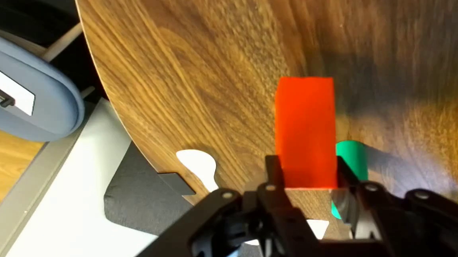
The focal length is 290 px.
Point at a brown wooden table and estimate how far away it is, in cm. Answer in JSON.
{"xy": [216, 79], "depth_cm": 21.9}
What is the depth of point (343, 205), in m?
0.14
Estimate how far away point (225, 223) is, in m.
0.11
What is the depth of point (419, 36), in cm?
17.1
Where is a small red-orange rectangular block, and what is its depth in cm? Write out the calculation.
Pixel: (307, 127)
Edge pixels: (305, 77), (306, 190)
Span in pixels = sqrt((306 - 305)^2 + (190 - 77)^2) = 113 px
True span: about 6.1 cm
Distance = focal length * true span / span in pixels = 290 * 6.1 / 113 = 15.7 cm
